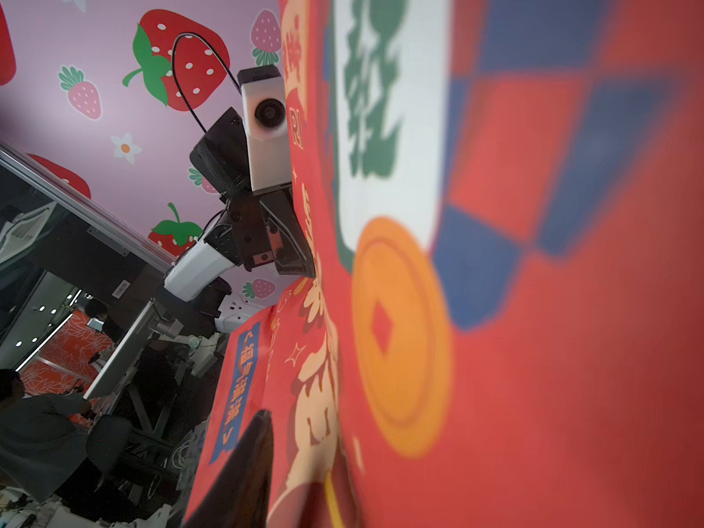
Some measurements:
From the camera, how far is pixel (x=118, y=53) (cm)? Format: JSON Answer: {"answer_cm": 54.5}
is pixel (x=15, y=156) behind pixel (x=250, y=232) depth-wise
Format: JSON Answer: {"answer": true}
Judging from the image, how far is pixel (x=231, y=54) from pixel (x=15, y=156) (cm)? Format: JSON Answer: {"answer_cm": 52.1}
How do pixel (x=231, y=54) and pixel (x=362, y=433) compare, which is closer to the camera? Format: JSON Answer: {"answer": "pixel (x=362, y=433)"}
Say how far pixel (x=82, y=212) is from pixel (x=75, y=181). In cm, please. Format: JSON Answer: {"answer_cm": 6.6}
